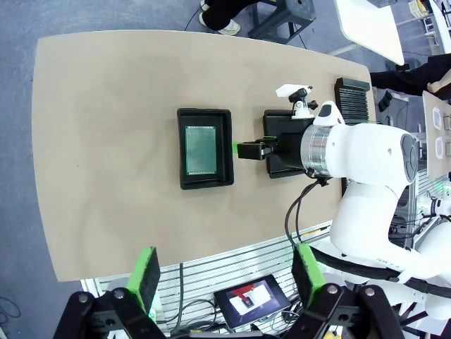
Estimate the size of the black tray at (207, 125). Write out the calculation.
Real span ≈ 19.1 cm
Opposite edges: (203, 108), (207, 187)
Apparent span = √((207 − 203)² + (187 − 108)²) = 79 px
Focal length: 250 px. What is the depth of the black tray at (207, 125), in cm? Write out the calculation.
Depth = focal length × real span ÷ apparent span = 250 × 19.1 ÷ 79 = 60.4 cm
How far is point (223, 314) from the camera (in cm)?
75.5
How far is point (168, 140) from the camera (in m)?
0.595
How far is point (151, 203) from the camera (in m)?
0.587
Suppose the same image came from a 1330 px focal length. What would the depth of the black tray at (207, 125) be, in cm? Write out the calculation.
Depth = focal length × real span ÷ apparent span = 1330 × 19.1 ÷ 79 = 321.6 cm
